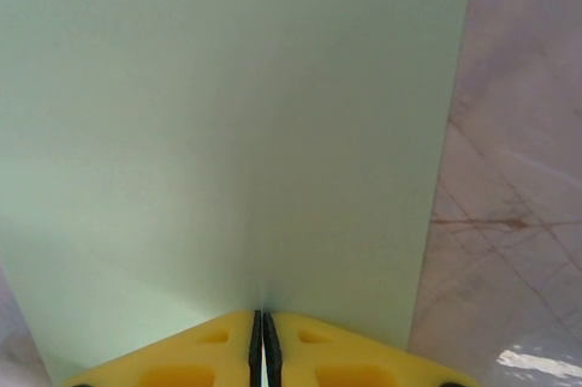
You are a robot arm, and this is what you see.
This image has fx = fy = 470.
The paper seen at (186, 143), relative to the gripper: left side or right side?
left

